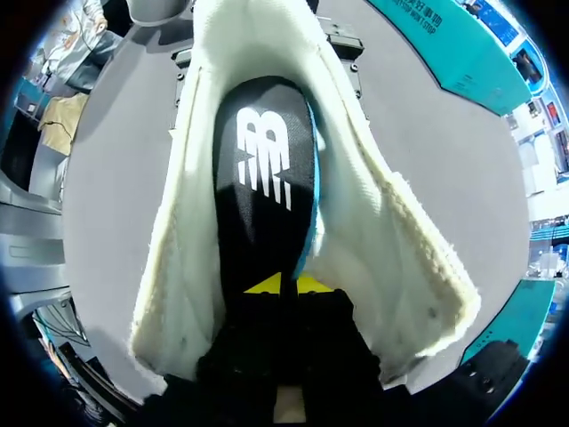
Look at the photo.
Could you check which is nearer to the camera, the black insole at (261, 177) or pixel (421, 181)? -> black insole at (261, 177)
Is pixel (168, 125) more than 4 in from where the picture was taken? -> yes
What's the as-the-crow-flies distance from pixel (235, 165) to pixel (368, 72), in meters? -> 0.192
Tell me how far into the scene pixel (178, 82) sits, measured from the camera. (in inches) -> 3.5
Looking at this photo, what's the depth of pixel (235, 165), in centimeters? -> 9.7
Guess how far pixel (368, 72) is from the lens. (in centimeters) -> 16.5
